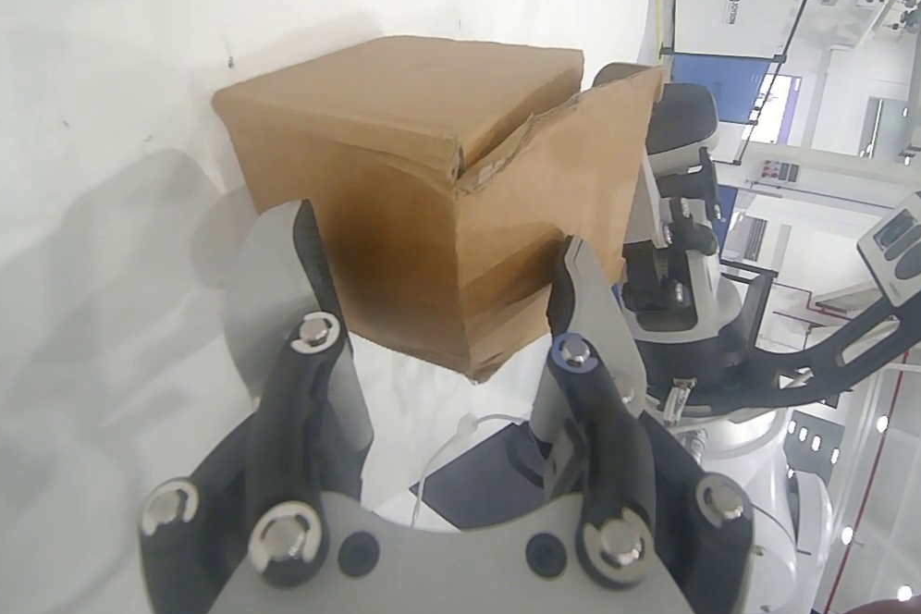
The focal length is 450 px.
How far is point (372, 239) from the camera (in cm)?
11.4
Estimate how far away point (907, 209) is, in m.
0.17
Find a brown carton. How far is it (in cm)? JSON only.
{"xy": [448, 165], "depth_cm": 9.2}
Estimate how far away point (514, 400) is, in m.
0.51
